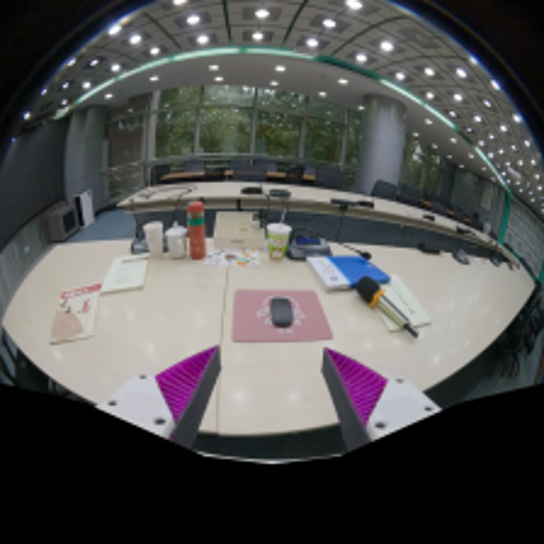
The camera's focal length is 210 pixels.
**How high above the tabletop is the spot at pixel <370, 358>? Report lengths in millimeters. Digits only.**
0

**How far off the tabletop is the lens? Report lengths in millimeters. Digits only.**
408

